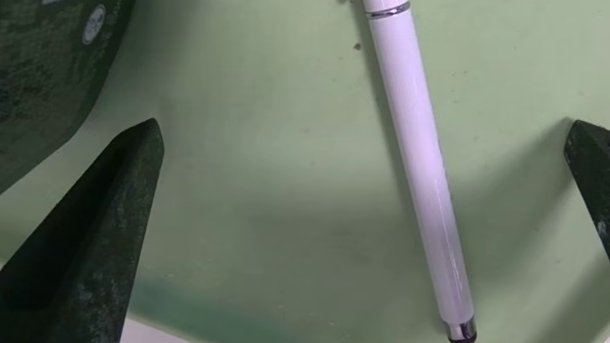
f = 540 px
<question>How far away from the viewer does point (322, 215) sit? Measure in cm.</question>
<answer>13</answer>
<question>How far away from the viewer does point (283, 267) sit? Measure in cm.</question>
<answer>14</answer>
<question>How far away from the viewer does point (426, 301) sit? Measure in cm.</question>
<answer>14</answer>
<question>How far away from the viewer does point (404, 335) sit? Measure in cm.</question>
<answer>14</answer>
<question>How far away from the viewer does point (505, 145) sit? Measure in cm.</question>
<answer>11</answer>
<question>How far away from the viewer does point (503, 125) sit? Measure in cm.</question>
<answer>11</answer>
